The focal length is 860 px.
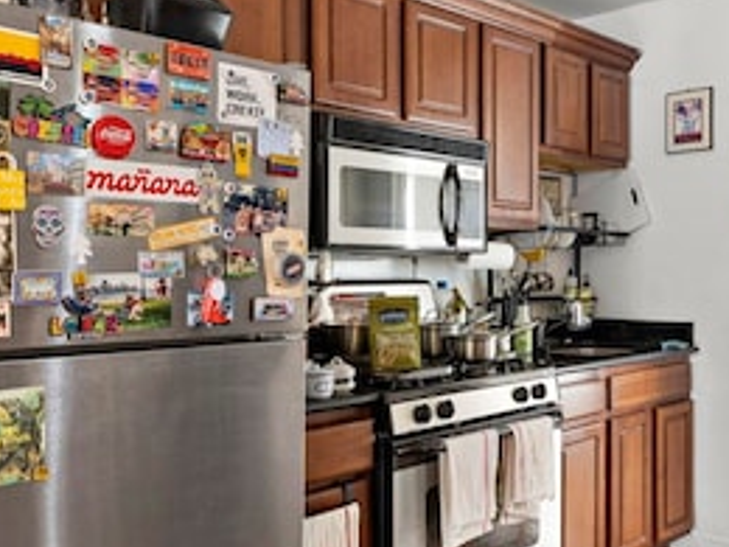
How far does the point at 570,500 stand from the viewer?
3.11m

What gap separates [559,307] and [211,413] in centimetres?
260

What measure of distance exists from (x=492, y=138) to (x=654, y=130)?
1.02m

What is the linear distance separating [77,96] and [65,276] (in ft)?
1.04

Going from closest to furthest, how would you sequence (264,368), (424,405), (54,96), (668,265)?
1. (54,96)
2. (264,368)
3. (424,405)
4. (668,265)

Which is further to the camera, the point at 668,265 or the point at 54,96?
the point at 668,265

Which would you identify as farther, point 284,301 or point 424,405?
point 424,405

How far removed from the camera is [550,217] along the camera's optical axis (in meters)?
3.83

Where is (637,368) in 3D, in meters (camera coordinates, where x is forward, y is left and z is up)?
(3.41, -1.12, -0.39)

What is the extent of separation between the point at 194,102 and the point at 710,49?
2.76m

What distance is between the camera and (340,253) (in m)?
3.17

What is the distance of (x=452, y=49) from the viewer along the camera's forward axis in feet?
10.4

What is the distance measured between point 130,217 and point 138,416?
0.37 m

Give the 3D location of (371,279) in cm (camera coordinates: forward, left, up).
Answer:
(325, -4, -2)

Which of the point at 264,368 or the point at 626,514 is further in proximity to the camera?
the point at 626,514

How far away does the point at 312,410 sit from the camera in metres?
2.28

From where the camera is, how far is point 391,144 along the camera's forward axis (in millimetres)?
2902

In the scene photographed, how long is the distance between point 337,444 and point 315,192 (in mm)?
827

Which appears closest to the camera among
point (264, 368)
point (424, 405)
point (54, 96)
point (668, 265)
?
point (54, 96)

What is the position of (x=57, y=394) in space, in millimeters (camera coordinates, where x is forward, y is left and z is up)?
(1558, 528, -208)

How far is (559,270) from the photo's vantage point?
4075 mm

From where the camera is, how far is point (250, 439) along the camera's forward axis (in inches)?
72.3

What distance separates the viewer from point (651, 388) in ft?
11.4
